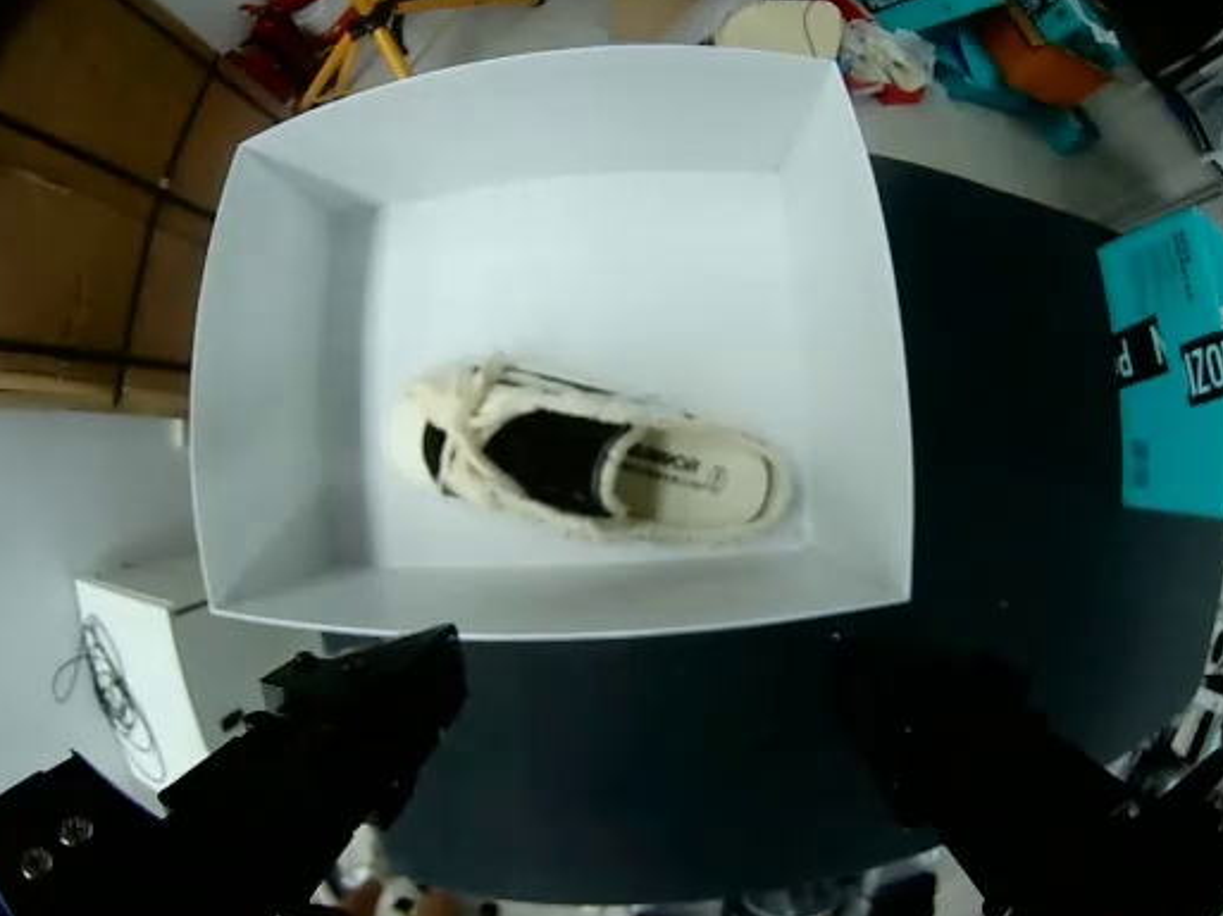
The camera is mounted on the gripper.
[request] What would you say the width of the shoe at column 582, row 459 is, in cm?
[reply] Around 8.1 centimetres
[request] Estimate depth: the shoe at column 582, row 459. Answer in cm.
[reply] Around 27.5 centimetres
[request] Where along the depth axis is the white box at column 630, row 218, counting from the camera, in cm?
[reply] Around 33.9 centimetres
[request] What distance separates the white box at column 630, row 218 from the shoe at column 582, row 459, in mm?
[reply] Around 191 millimetres
